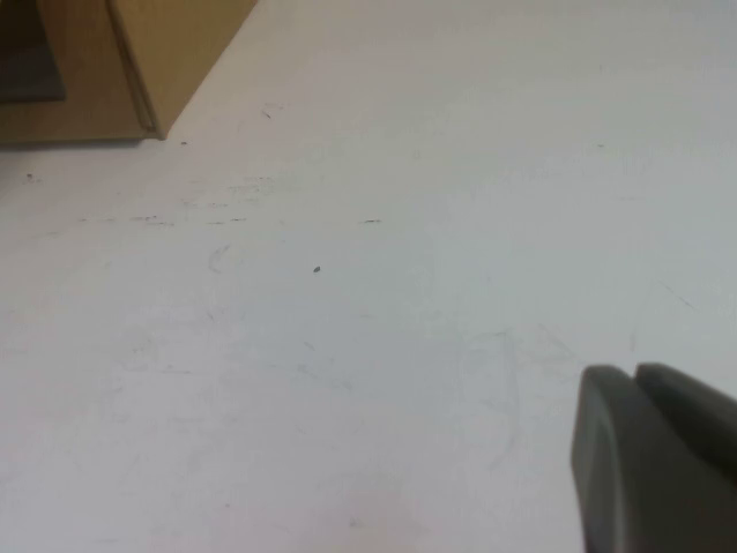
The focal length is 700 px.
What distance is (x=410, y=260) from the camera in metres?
0.346

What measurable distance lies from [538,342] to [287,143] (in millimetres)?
226

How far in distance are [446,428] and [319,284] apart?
10.5 cm

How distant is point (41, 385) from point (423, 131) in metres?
0.266

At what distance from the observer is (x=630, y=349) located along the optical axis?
28.9 centimetres

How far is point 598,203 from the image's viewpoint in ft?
1.206

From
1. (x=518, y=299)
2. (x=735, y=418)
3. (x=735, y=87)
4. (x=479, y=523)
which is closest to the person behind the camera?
(x=735, y=418)

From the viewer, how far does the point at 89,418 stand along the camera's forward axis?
0.286m

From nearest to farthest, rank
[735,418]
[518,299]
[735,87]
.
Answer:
1. [735,418]
2. [518,299]
3. [735,87]

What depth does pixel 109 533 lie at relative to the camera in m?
0.245

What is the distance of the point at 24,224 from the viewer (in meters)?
0.407

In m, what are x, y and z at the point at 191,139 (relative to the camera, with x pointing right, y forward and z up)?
(-0.118, 0.465, 0.091)

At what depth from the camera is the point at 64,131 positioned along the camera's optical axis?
46.6 centimetres

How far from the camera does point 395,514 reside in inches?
9.45

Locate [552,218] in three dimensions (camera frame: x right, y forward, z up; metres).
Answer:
(0.095, 0.361, 0.030)

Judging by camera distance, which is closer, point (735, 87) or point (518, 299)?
point (518, 299)

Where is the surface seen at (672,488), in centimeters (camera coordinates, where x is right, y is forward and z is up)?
(2.1, 4.8, -1.4)

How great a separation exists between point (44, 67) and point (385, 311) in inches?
10.97

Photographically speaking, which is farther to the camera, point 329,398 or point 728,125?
point 728,125

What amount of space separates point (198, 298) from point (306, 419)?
9.8 centimetres

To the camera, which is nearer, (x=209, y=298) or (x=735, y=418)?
(x=735, y=418)

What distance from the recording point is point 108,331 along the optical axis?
0.327m

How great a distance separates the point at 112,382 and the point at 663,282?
0.810ft
